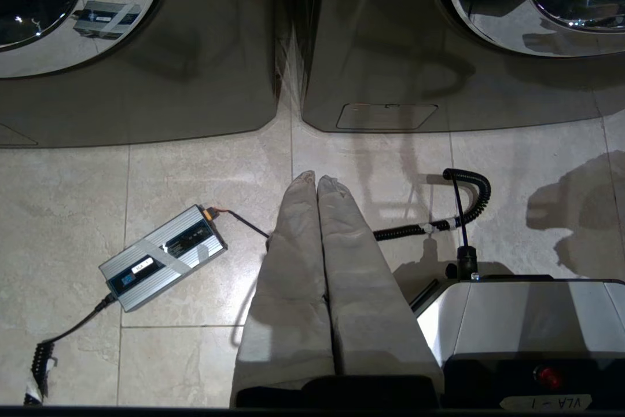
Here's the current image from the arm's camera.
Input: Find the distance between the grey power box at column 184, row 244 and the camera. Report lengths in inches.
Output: Along the camera's viewing axis, the grey power box at column 184, row 244 is 27.6 in out.
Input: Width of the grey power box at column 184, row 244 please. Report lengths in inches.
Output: The real width of the grey power box at column 184, row 244 is roughly 4.0 in.
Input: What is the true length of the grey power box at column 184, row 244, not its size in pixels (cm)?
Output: A ruler laid along the grey power box at column 184, row 244 would read about 21.8 cm.
